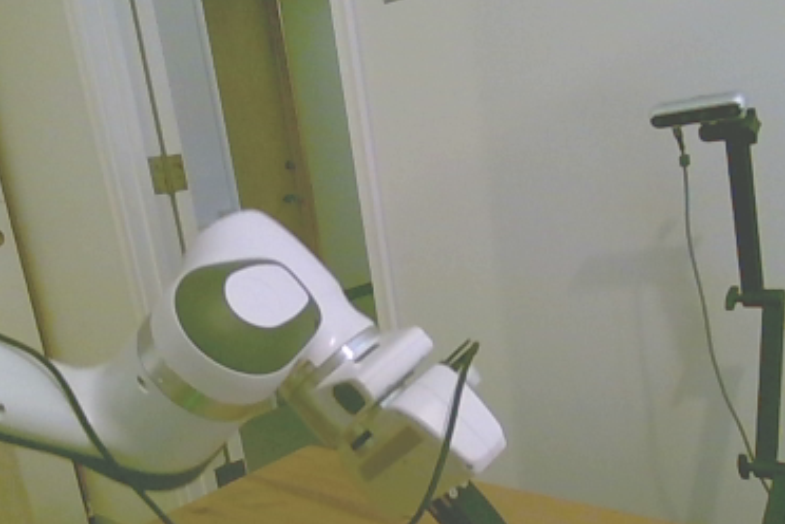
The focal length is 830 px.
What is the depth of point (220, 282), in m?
0.52
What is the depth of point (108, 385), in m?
0.56
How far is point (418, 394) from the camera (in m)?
0.54
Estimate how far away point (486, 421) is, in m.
0.55
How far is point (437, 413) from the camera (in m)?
0.54
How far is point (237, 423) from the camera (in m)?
0.55
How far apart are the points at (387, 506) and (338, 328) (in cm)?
16.7
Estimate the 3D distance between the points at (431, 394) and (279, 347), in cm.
10.2
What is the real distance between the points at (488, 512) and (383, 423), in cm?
11.1
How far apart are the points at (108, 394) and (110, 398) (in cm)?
0.5
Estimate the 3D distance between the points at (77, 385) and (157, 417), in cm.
6.8
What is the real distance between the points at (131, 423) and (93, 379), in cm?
5.4
